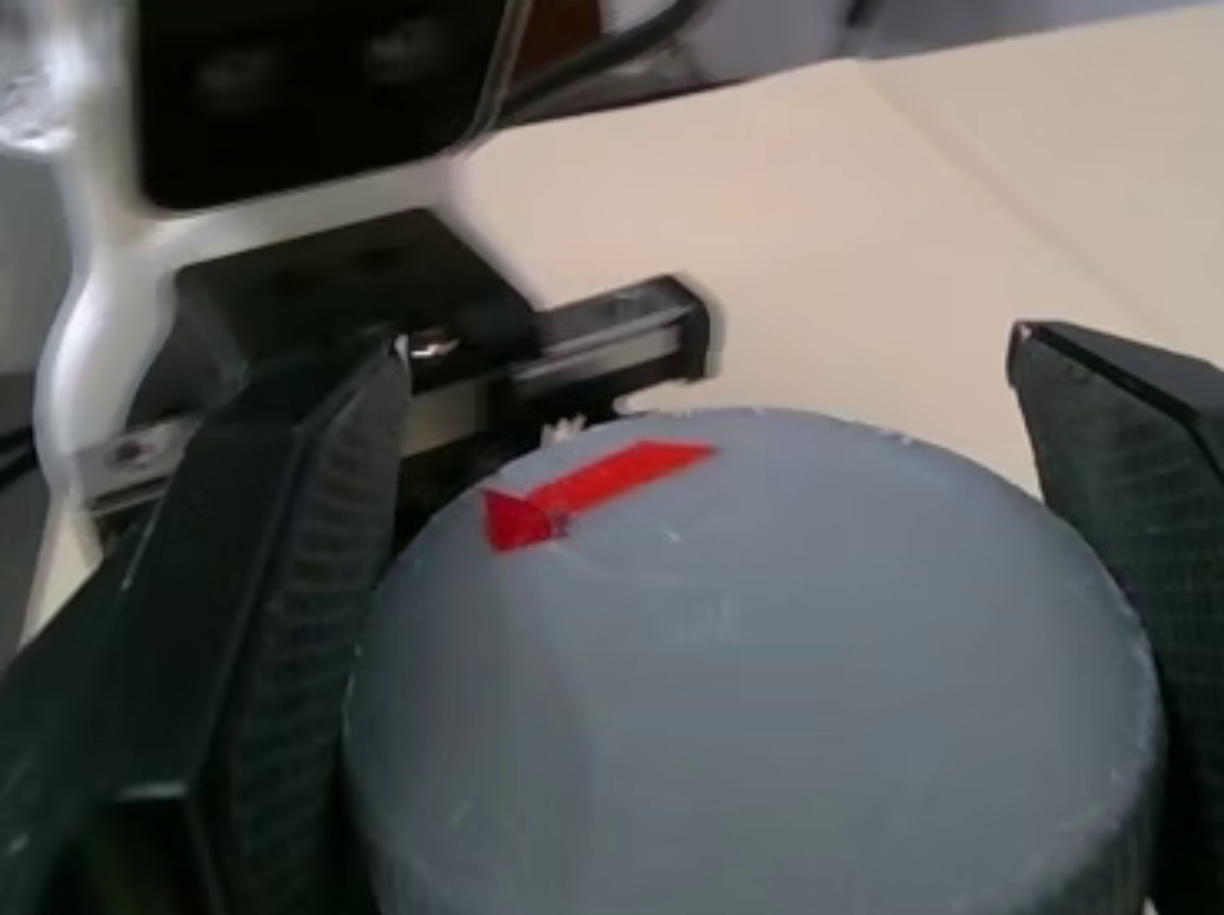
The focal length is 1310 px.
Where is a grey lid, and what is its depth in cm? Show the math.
Pixel: (751, 701)
Endpoints: (343, 737), (1162, 737)
Apparent size = 1162 − 343 = 819 px
Real size ≈ 4.5 cm
Distance = focal length × real size / apparent size = 1310 × 4.5 / 819 = 7.2 cm
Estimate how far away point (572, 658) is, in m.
0.076
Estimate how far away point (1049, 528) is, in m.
0.084
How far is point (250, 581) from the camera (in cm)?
6.4
